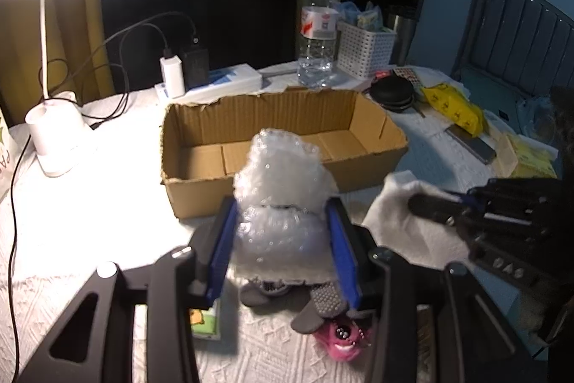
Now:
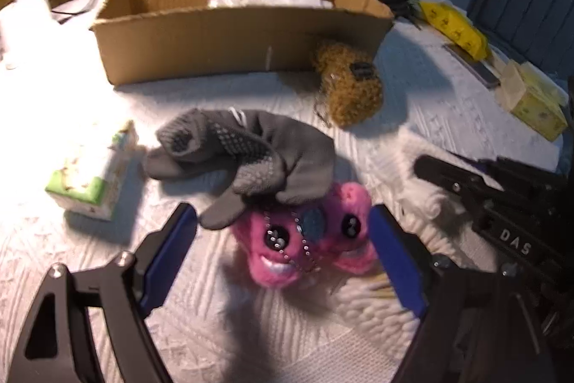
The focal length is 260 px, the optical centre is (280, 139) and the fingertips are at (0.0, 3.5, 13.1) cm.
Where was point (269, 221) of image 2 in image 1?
[337, 324]
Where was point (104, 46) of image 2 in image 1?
[176, 196]
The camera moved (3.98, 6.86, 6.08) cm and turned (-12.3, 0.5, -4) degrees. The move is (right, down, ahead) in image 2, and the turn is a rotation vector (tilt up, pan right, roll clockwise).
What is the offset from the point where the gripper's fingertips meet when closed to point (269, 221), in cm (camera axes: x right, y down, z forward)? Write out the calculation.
In image 1: (337, 324)
Lens distortion: too large to triangulate
Depth ≈ 11.3 cm
Right of the camera = (x - centre x) * depth / focal length = (269 - 280) * 11.3 / 260 = -0.5 cm
Down from the camera = (y - centre y) * depth / focal length = (221 - 139) * 11.3 / 260 = 3.6 cm
Offset = (right, down, depth) - fingertips = (-0.5, 3.6, 11.3) - (0.0, 3.5, 13.1) = (-0.5, 0.1, -1.8) cm
Would closing now pinch that exact spot? yes
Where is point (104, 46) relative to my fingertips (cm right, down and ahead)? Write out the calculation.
In image 1: (176, 196)
Lens distortion: too large to triangulate
Depth ≈ 15.6 cm
Right of the camera ≈ -13.4 cm
Down from the camera ≈ -7.1 cm
Offset = (right, down, depth) - fingertips = (-13.4, -7.1, 15.6) - (0.0, 3.5, 13.1) = (-13.4, -10.6, 2.5) cm
Would closing now pinch that exact spot? no
